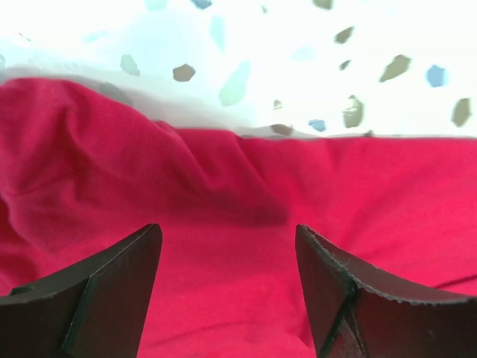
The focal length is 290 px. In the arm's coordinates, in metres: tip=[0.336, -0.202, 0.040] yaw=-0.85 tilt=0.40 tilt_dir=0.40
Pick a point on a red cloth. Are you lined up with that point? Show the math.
Red cloth: pixel (92, 171)
Going straight down, the gripper lands at: (224, 209)
Offset right in the picture ~ -0.066 m
Offset up in the picture ~ 0.026 m
Picture right, in the arm's axes = (cos(yaw), sin(yaw)) = (cos(-0.85), sin(-0.85)) = (0.660, -0.751)
Picture up, in the arm's axes = (-sin(yaw), cos(yaw)) = (0.751, 0.660)
Move = offset right * picture right + offset up * picture up = -0.066 * (0.660, -0.751) + 0.026 * (0.751, 0.660) = (-0.024, 0.067) m
Goal = tip + move = (0.336, -0.202) + (-0.024, 0.067) = (0.312, -0.135) m
Distance to move = sqrt((-0.024)**2 + 0.067**2) = 0.071 m
Lined up (within 0.02 m)? 0.071 >= 0.02, so no
